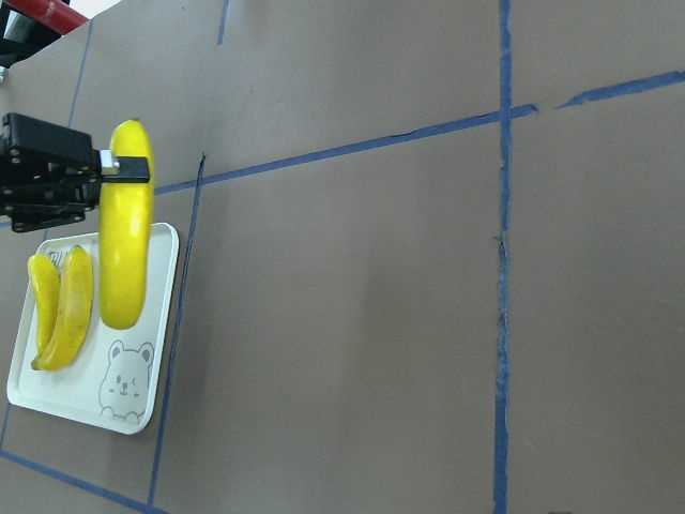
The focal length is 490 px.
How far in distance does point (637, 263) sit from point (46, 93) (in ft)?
3.624

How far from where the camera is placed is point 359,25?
550mm

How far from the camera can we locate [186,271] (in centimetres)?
62.5

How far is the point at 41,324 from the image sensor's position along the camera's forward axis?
738 millimetres

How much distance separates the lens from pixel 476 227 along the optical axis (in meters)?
0.418

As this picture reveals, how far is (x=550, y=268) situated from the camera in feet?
1.237

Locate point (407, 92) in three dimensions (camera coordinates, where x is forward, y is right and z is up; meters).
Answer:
(0.491, 0.063, 0.161)

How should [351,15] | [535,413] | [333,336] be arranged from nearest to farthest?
[535,413]
[333,336]
[351,15]

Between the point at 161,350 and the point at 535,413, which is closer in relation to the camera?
the point at 535,413

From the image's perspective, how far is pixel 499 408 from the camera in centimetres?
37.6

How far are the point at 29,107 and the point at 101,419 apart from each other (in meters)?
0.747

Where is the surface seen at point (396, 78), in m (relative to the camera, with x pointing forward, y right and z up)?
(0.502, 0.054, 0.179)

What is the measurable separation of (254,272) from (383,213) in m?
0.172

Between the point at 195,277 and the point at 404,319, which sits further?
the point at 195,277

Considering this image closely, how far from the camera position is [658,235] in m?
0.342

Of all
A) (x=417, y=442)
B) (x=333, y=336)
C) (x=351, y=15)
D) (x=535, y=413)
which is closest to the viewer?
(x=535, y=413)

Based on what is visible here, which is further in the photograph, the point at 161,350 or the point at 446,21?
the point at 161,350

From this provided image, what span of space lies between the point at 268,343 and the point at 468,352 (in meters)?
0.219

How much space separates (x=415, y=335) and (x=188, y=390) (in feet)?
0.971

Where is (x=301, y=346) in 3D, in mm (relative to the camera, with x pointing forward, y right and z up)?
(496, -42, -92)

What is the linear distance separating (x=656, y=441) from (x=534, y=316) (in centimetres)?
11.0

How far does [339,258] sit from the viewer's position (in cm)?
49.3

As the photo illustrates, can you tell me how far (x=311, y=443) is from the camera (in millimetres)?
463
